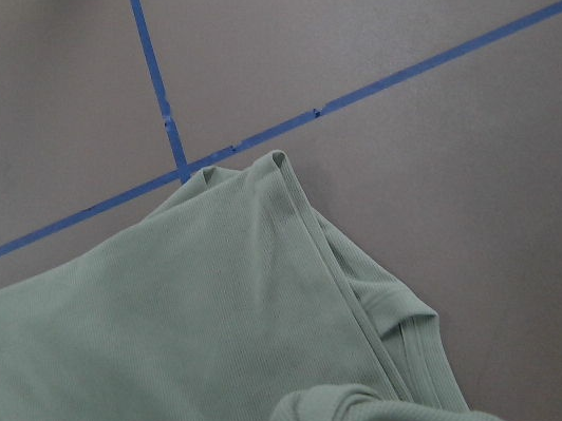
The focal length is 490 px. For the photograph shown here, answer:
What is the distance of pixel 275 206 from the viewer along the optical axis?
0.39 metres

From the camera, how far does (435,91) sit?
15.63 inches

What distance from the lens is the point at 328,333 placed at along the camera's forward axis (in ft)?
1.13

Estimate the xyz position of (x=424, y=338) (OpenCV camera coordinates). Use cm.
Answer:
(9.6, 8.6, 32.8)

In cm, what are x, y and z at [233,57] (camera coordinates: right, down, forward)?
(-4.5, -14.5, 46.4)

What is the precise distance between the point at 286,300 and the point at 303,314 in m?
0.02

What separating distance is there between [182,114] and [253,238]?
14.8cm

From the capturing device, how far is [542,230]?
336 millimetres

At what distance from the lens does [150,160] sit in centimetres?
44.3

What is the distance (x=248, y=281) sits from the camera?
0.38 m

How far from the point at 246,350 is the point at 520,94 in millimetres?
284

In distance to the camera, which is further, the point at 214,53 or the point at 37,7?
the point at 37,7

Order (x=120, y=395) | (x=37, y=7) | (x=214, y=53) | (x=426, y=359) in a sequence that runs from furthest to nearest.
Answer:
(x=37, y=7) > (x=214, y=53) > (x=120, y=395) > (x=426, y=359)

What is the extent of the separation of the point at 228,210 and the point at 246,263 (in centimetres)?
4.8

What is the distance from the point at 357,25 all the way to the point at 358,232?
0.20 m

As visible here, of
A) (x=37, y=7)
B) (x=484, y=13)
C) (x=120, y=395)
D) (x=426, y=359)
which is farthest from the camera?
(x=37, y=7)

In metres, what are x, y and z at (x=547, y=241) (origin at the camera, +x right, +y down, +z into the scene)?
(0.180, 0.021, 0.333)

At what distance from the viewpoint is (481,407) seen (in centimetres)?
30.5

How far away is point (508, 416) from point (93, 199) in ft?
1.21

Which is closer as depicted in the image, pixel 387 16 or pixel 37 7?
pixel 387 16

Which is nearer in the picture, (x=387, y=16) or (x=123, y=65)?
(x=387, y=16)

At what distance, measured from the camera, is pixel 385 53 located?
1.390ft

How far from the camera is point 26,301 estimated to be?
41.5cm
